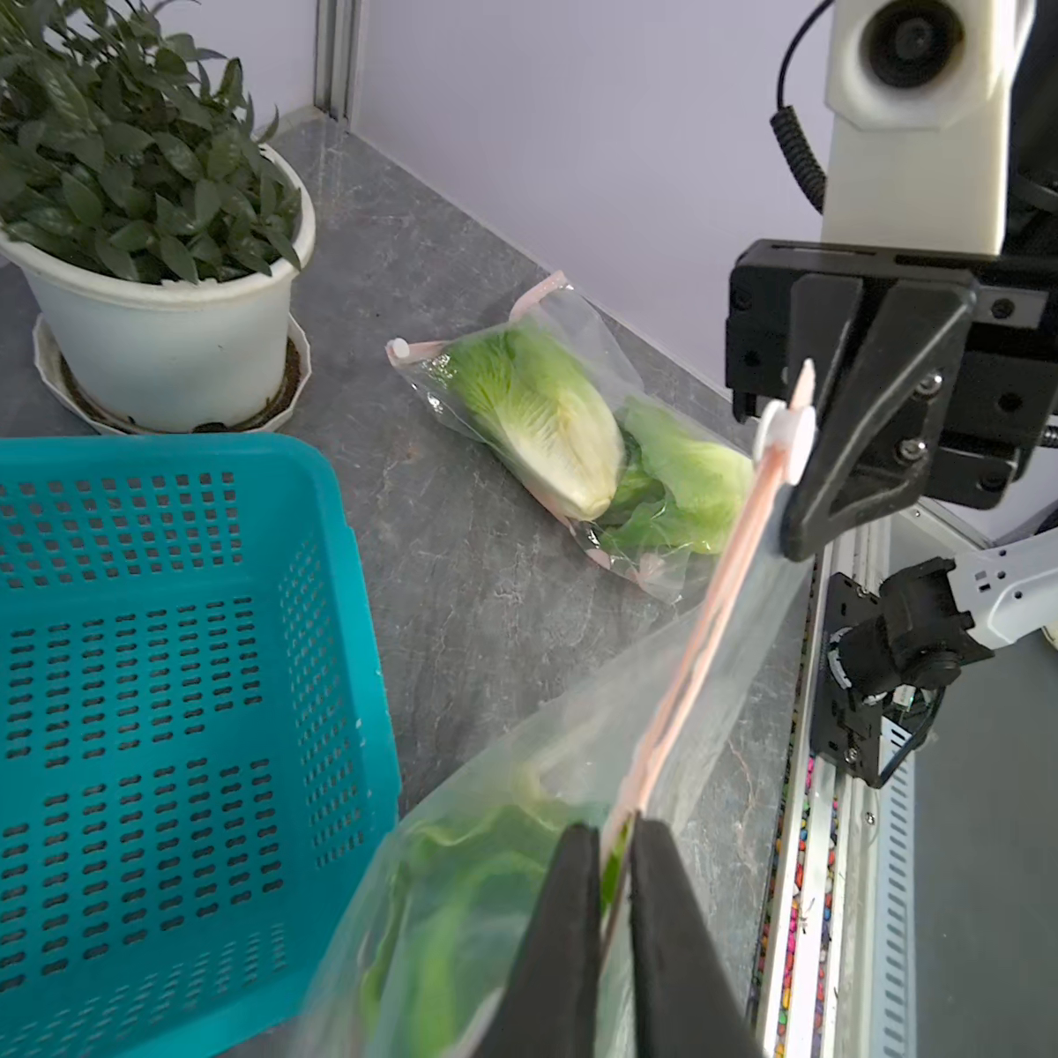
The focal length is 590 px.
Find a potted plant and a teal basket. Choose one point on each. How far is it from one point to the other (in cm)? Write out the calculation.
Potted plant: pixel (105, 163), depth ≈ 30.0 cm
Teal basket: pixel (76, 784), depth ≈ 31.5 cm
Offset across the image ≈ 30.2 cm
Depth offset = 31.5 - 30.0 = 1.5 cm
Total distance = √(offset across the image² + depth offset²) = √(30.2² + 1.5²) = 30.2 cm
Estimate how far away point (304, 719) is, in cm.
35.2
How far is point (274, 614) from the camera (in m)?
0.393
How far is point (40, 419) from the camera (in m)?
0.394
